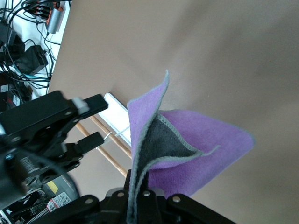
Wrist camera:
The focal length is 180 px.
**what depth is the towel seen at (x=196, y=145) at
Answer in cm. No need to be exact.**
The depth is 19 centimetres.

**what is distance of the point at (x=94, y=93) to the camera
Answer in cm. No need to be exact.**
Close to 63 centimetres.

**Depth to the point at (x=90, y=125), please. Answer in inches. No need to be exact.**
Roughly 27 inches.

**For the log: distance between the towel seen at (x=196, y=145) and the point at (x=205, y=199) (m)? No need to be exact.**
~0.43 metres

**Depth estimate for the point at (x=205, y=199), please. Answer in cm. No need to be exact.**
The depth is 54 centimetres.

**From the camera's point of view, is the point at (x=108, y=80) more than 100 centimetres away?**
no

